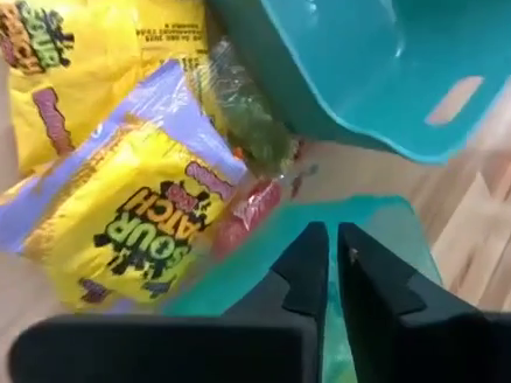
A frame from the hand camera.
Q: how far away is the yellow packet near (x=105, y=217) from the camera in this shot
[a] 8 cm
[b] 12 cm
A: b
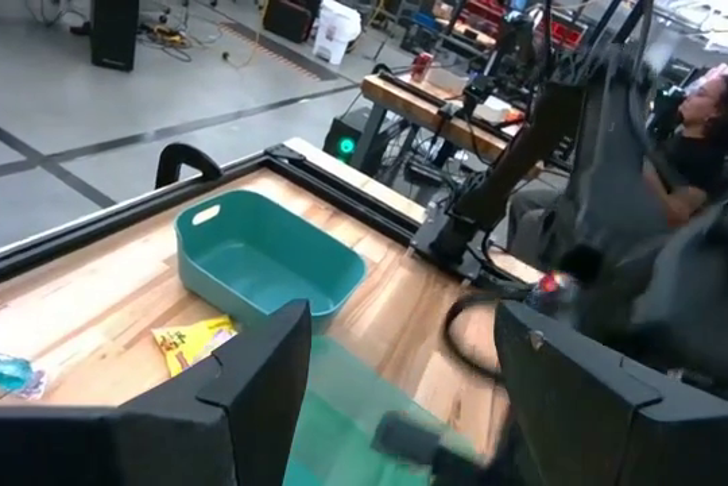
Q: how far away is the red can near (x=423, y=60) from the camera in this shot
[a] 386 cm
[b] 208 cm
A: b
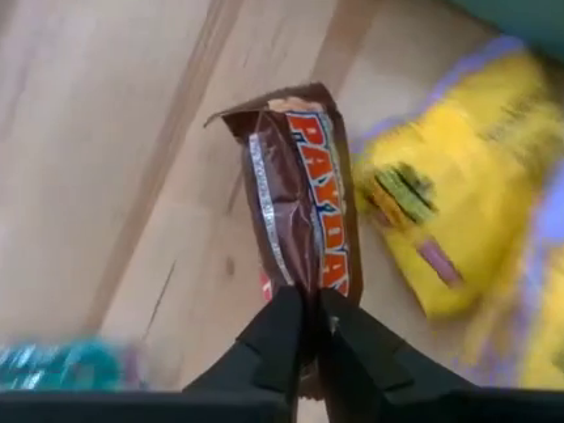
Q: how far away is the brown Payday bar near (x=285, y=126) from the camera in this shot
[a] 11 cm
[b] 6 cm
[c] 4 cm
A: a
